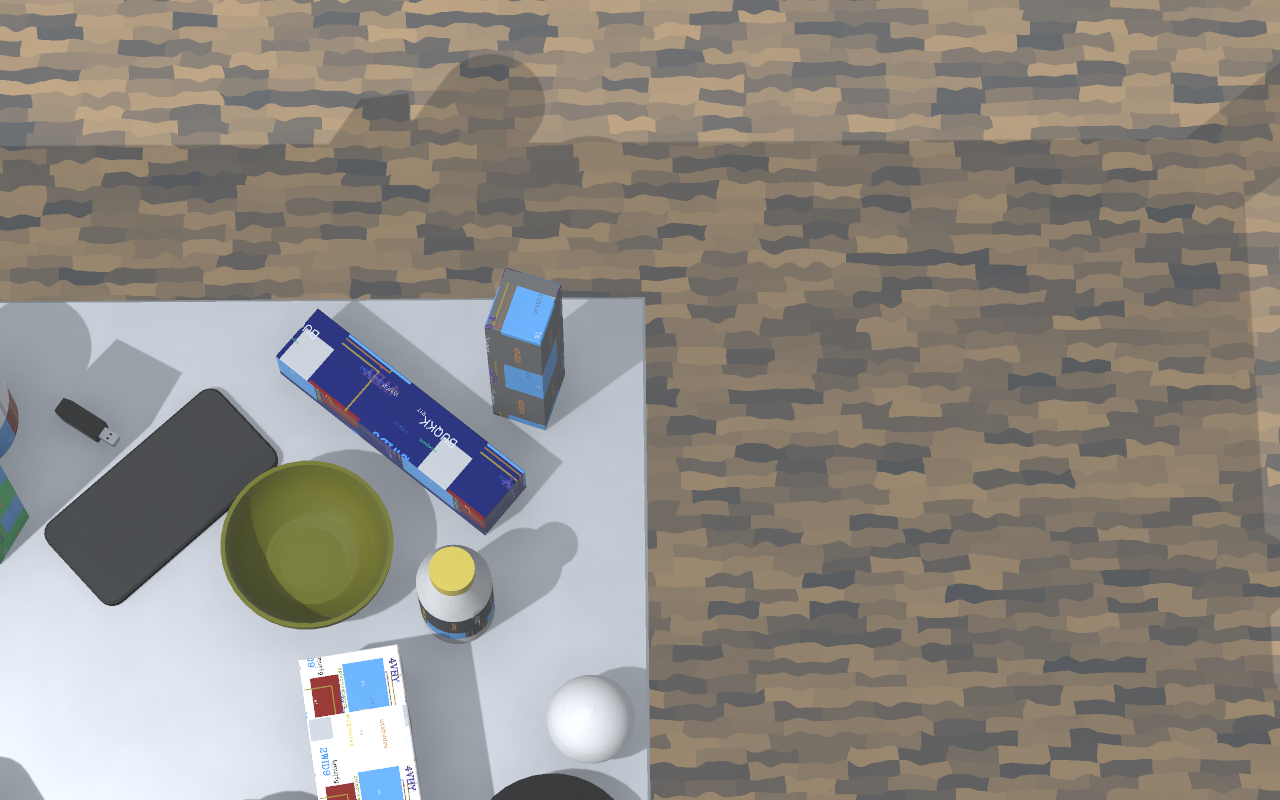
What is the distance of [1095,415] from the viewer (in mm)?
3482

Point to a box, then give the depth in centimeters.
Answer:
(401, 421), 249.8 centimeters

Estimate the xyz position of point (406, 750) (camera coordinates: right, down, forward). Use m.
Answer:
(-0.152, 0.227, 2.397)

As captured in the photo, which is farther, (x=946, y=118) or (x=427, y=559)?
(x=946, y=118)

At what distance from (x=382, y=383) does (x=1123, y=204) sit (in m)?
1.233

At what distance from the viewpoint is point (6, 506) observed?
96.65 inches

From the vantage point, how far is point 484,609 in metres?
2.442

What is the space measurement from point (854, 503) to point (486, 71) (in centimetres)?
55.7

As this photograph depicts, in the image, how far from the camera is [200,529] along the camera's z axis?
2509 mm

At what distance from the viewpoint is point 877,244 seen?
3531mm

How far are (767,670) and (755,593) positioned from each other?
7.4 centimetres

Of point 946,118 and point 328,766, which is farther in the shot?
point 946,118

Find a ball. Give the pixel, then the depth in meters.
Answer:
(591, 719), 2.420 meters

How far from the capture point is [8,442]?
8.267 feet

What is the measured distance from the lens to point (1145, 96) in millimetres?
3578

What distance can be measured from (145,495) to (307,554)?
0.388ft

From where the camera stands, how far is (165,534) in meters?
2.507

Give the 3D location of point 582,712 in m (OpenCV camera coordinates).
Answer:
(-0.038, 0.205, 2.421)
